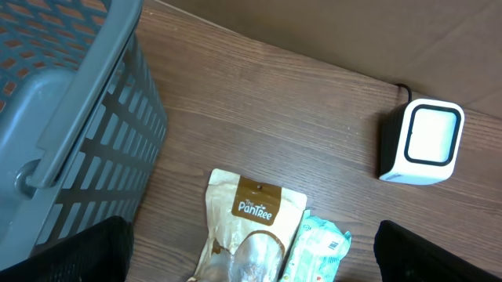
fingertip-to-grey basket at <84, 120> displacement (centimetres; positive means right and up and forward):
[-10, +2, +7]
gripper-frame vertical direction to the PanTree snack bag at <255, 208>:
down
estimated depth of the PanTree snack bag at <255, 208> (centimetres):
37
